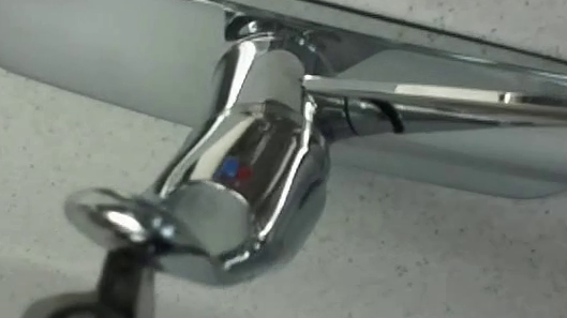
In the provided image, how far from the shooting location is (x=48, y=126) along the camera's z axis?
33.0 cm

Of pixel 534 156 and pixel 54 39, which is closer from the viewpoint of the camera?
pixel 534 156

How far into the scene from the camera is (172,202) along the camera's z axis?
20.8 centimetres

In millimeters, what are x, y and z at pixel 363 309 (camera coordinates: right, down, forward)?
(37, 71, 378)

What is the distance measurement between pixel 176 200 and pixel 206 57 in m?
0.10

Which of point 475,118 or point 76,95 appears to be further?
point 76,95

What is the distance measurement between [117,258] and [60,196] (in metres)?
0.23

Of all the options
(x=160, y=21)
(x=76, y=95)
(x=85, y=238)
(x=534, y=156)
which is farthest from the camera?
(x=85, y=238)

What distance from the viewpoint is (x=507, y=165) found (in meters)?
0.22

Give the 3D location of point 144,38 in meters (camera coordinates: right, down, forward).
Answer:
(-0.052, -0.045, 0.288)

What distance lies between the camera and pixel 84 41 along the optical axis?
28.9cm

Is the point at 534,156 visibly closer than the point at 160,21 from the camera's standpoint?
Yes

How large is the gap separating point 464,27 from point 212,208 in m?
0.13

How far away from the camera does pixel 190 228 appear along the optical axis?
0.20 m

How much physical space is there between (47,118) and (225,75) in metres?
0.10

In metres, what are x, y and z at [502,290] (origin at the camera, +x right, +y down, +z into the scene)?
(0.096, 0.059, 0.363)

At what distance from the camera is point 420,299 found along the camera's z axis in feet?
1.21

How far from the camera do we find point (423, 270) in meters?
0.36

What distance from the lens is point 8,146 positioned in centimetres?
33.8

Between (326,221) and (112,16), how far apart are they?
13.2 centimetres

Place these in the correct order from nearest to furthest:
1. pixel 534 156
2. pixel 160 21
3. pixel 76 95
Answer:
pixel 534 156, pixel 160 21, pixel 76 95

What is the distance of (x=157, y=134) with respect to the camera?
0.33 meters

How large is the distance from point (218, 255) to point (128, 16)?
0.388 feet
